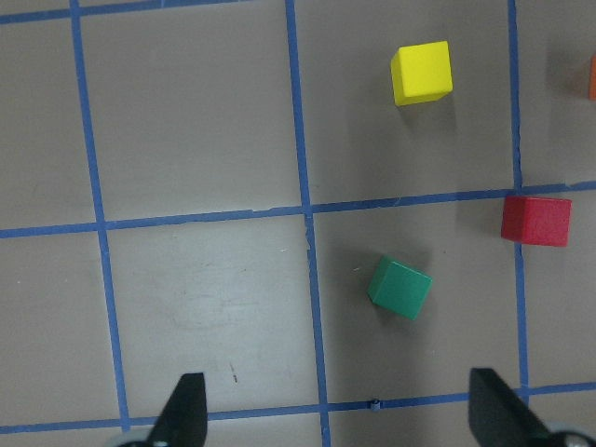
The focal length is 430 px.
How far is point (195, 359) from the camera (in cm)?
51.5
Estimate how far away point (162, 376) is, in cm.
51.8
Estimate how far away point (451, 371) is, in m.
0.513
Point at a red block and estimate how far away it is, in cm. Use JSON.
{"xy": [535, 221], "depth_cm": 44.6}
